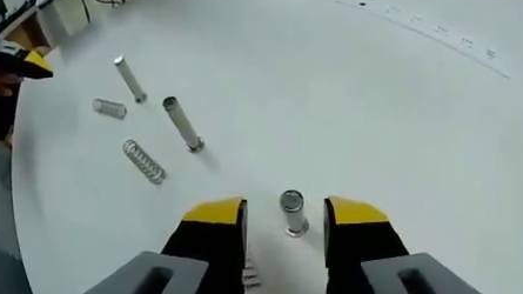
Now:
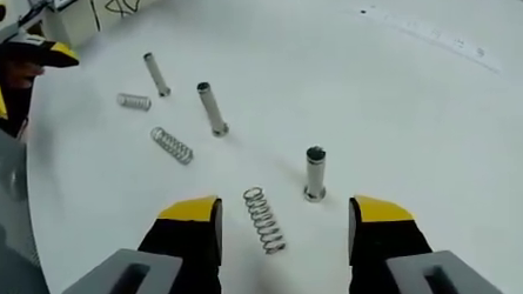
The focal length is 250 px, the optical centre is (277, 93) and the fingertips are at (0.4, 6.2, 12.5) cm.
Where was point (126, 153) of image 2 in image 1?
[100, 167]
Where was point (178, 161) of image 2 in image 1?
[149, 180]
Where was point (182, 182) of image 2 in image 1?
[155, 204]
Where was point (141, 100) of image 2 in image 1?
[116, 107]
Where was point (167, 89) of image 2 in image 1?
[143, 95]
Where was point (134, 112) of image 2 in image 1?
[110, 119]
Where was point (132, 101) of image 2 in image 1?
[108, 108]
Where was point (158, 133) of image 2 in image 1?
[130, 147]
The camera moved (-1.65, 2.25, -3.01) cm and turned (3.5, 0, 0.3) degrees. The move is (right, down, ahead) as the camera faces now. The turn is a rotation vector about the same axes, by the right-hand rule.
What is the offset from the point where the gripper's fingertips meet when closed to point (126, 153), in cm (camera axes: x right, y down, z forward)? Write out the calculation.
In image 1: (100, 167)
Lens distortion: too large to triangulate
Estimated depth: about 22.3 cm
Right of the camera: about -15.9 cm
Down from the camera: about 6.4 cm
Offset = (right, down, depth) - fingertips = (-15.9, 6.4, 22.3) - (0.4, 6.2, 12.5) = (-16.3, 0.2, 9.8) cm
Would closing now pinch that exact spot? no
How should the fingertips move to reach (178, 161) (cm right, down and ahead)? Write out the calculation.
In image 1: (149, 180)
Lens distortion: too large to triangulate
Estimated depth: about 21.4 cm
Right of the camera: about -9.3 cm
Down from the camera: about 6.4 cm
Offset = (right, down, depth) - fingertips = (-9.3, 6.4, 21.4) - (0.4, 6.2, 12.5) = (-9.7, 0.2, 8.9) cm
Would closing now pinch that exact spot? no
